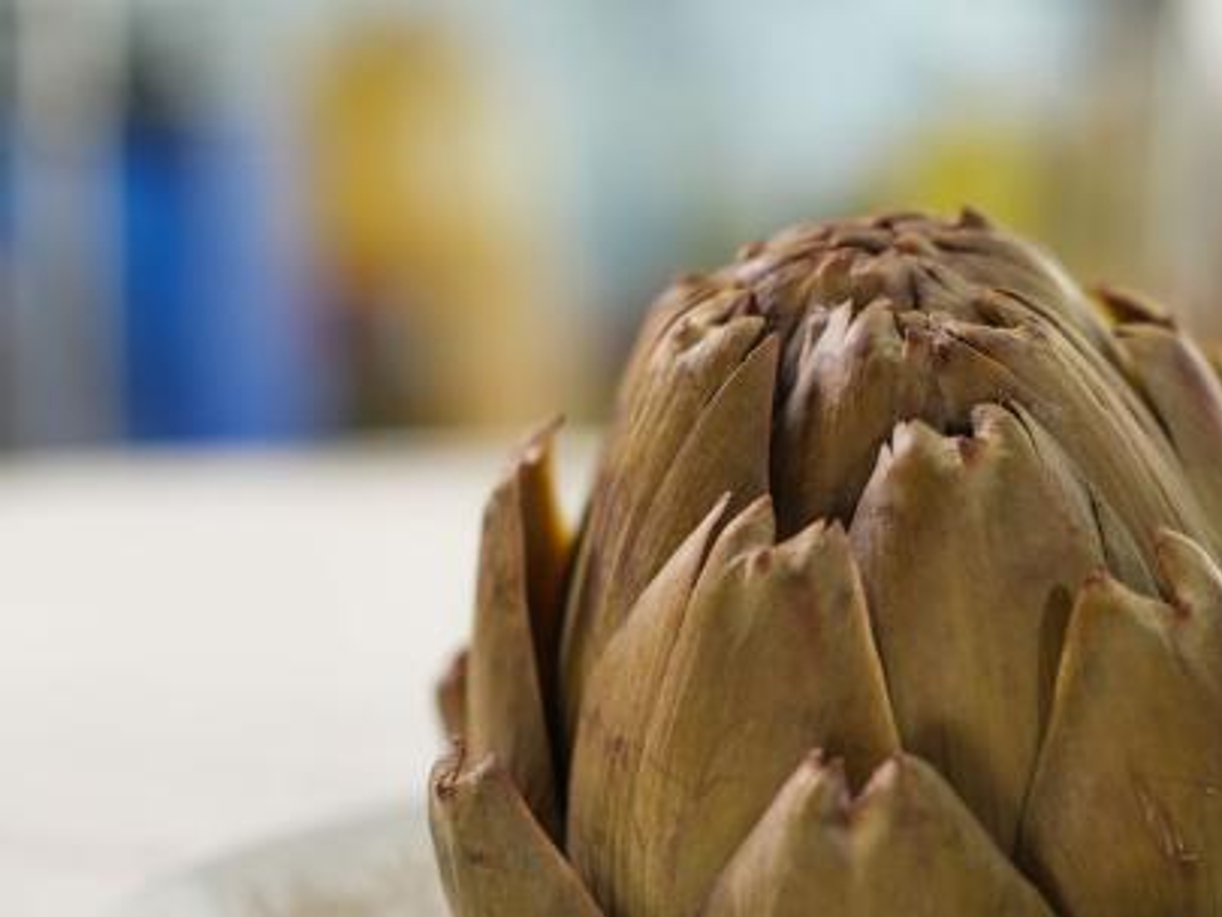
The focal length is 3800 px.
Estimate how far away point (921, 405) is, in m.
0.43
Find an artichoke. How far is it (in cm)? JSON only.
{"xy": [921, 722], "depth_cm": 41.5}
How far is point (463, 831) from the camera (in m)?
0.43
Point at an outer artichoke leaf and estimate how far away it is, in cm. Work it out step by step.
Location: (725, 722)
Edges: (611, 903), (840, 529)
Apparent size = √((840 − 611)² + (903 − 529)²) = 439 px
Physical size ≈ 4.8 cm
Depth = focal length × physical size ÷ apparent size = 3800 × 4.8 ÷ 439 = 41.5 cm
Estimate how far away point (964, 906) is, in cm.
40.7
